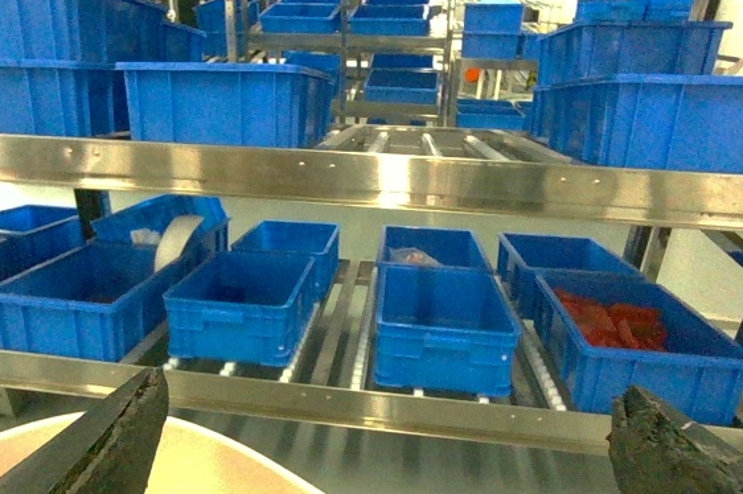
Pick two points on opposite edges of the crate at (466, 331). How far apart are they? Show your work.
True size ≈ 30.7 cm
Edge pixels: (377, 324), (518, 336)
Size in the image = √((518 − 377)² + (336 − 324)²) = 142 px
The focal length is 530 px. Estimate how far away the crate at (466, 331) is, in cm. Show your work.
Distance from the camera = focal length × true size / size in the image = 530 × 30.7 / 142 = 114.6 cm
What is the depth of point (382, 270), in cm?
160.7
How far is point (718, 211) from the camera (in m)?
0.911
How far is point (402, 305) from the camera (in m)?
1.652
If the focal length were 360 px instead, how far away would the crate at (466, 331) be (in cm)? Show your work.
Distance from the camera = focal length × true size / size in the image = 360 × 30.7 / 142 = 77.8 cm
